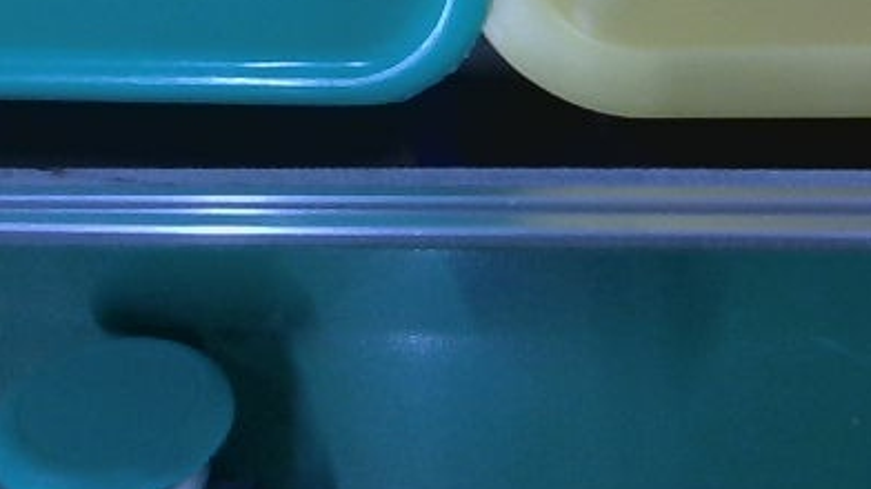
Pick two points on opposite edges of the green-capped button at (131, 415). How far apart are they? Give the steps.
Real span ~ 4.2 cm
Opposite edges: (0, 481), (221, 371)
Apparent span = sqrt((221 - 0)**2 + (481 - 371)**2) = 247 px
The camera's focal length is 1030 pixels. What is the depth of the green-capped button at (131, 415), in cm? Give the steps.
Depth = focal length * real span / apparent span = 1030 * 4.2 / 247 = 17.5 cm
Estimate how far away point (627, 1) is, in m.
0.21
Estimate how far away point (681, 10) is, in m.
0.20
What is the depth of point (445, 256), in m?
0.17
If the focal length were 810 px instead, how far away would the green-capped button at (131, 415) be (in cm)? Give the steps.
Depth = focal length * real span / apparent span = 810 * 4.2 / 247 = 13.8 cm
